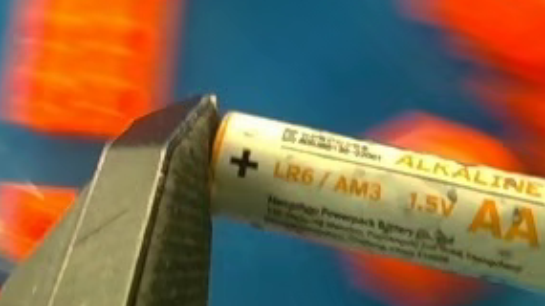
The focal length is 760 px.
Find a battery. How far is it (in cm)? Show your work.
Position in the image: (486, 222)
Edges: (393, 256), (415, 153)
Apparent span = sqrt((415 - 393)^2 + (256 - 153)^2) = 105 px
Actual span ≈ 1.3 cm
Distance from the camera = focal length * actual span / apparent span = 760 * 1.3 / 105 = 9.4 cm
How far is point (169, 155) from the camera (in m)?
0.080
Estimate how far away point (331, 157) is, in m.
0.094
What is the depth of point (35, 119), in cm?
18.9
